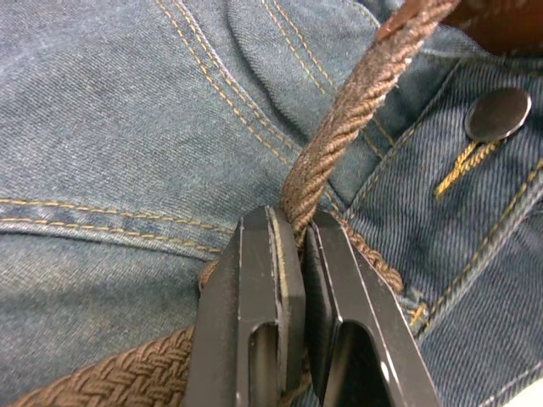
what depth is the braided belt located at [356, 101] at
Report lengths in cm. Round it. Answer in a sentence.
From where the picture was taken, the braided belt located at [356, 101] is about 7 centimetres away.
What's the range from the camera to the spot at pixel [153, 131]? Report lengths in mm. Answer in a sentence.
In camera coordinates, the spot at pixel [153, 131] has a depth of 101 millimetres.
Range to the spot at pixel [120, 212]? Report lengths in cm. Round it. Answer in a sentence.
In camera coordinates, the spot at pixel [120, 212] has a depth of 9 centimetres.
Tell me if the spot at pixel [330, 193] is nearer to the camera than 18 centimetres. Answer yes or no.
Yes
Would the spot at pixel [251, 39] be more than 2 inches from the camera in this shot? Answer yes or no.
Yes
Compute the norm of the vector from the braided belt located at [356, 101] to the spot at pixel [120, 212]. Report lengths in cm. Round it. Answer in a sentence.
The Euclidean distance from the braided belt located at [356, 101] to the spot at pixel [120, 212] measures 7 centimetres.
